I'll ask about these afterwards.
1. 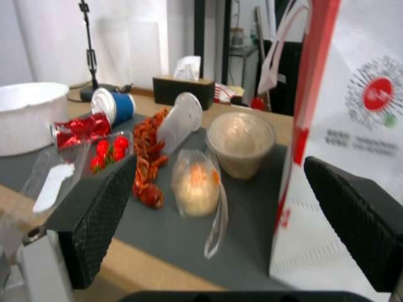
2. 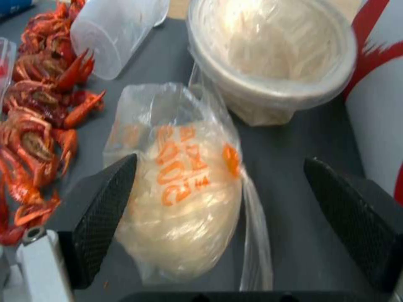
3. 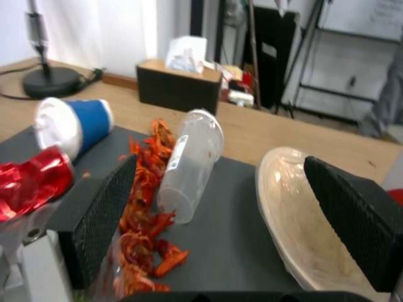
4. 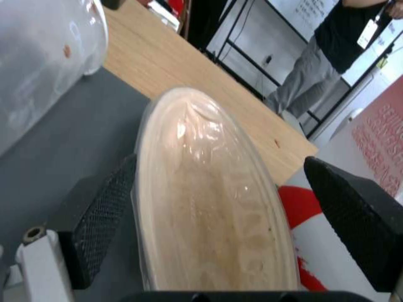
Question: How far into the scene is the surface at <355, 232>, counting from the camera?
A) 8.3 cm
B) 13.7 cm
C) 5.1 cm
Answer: A

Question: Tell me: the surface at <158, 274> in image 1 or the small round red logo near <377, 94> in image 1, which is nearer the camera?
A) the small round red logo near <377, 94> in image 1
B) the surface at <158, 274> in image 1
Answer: A

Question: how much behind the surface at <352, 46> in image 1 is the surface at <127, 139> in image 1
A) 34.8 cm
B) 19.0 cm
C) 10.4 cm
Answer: A

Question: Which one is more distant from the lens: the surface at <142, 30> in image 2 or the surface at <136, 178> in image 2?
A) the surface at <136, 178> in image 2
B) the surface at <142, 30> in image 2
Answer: B

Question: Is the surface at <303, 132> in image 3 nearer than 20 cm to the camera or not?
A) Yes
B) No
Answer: B

